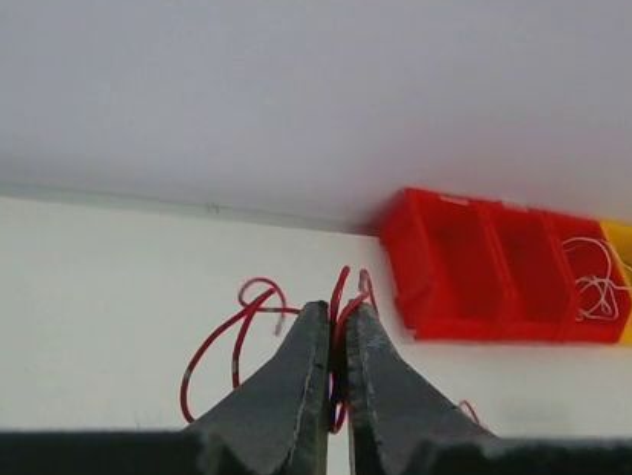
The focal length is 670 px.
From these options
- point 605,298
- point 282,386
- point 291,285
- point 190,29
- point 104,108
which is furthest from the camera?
point 605,298

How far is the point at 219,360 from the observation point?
0.683 m

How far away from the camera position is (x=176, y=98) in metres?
0.621

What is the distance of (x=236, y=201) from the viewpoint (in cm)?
78.2

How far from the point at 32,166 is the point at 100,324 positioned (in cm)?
17.4

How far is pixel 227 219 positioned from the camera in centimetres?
78.0

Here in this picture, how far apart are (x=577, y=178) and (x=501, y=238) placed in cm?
14.1

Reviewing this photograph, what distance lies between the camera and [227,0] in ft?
1.762

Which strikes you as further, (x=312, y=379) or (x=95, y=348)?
(x=95, y=348)

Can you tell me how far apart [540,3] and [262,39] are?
0.259m

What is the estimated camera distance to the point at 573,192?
2.953ft

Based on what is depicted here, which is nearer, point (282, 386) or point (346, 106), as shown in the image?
point (282, 386)

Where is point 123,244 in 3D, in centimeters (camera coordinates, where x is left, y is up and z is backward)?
(20.2, -0.7, -70.2)

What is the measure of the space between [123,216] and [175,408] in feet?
0.709

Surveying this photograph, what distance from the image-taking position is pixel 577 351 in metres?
0.949

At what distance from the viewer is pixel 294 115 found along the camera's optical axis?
67.1 centimetres

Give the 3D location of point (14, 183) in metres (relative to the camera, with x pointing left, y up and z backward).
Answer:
(0.307, 0.056, -0.684)

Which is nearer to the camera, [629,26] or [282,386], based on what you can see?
[282,386]

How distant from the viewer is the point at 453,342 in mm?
843

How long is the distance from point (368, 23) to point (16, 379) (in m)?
0.440

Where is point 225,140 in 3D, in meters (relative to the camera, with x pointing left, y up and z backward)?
(0.092, 0.101, -0.685)

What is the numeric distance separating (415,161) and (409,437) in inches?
28.32

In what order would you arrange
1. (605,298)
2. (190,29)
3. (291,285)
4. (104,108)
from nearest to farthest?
1. (190,29)
2. (104,108)
3. (291,285)
4. (605,298)
